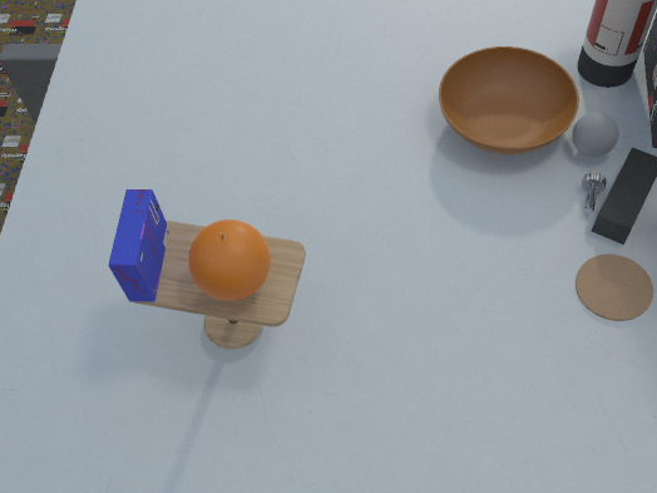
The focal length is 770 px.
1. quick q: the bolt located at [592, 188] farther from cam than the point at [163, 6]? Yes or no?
no
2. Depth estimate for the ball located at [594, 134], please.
about 37.6 inches
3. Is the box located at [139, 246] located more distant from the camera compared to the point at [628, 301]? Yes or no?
no
